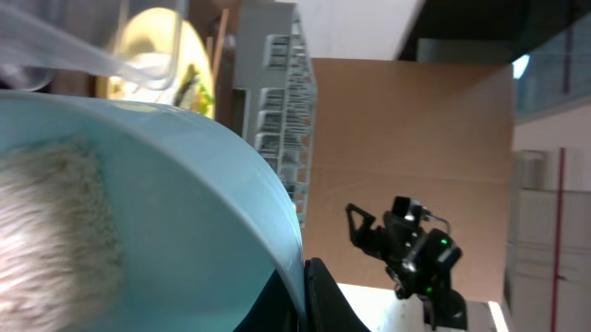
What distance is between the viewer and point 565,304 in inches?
108.94

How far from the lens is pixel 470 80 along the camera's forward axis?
1042mm

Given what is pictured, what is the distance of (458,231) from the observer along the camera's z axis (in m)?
1.034

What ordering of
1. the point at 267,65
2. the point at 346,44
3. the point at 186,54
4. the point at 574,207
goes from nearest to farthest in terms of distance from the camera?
1. the point at 186,54
2. the point at 267,65
3. the point at 346,44
4. the point at 574,207

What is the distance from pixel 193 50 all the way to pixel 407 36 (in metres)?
0.797

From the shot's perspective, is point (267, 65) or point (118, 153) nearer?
point (118, 153)

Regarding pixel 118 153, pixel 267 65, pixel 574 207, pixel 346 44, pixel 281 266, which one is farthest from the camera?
pixel 574 207

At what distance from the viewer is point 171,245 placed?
0.429 ft

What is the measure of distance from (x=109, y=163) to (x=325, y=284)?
0.098 metres

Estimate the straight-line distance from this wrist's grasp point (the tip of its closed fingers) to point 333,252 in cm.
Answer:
103.7

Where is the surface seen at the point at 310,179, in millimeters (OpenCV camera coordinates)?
(46, 47, 1101)

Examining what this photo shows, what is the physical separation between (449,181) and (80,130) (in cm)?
111.7

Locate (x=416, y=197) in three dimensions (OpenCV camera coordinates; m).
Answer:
(0.418, 0.110, 1.054)

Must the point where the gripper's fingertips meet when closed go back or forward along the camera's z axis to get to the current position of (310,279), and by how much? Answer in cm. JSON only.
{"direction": "back", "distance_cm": 2.2}

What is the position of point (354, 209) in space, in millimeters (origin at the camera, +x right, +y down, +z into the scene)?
(107, 82, 573)

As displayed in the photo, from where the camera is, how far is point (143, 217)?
5.04 inches

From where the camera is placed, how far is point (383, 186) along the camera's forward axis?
42.10 inches

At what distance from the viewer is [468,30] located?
1052 mm

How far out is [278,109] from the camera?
1.685ft

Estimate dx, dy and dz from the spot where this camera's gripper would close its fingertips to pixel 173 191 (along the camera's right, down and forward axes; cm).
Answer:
(-4.9, -2.4, 2.5)

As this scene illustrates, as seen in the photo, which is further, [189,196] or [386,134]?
[386,134]

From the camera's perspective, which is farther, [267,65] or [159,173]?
[267,65]

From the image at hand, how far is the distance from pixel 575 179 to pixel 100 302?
348.3 cm

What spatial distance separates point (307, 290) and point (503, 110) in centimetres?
121.1

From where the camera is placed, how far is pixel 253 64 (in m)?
0.519

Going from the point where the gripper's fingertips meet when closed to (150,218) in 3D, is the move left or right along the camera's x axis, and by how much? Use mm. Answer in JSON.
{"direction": "left", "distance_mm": 62}

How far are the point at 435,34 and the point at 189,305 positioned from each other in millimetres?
1200
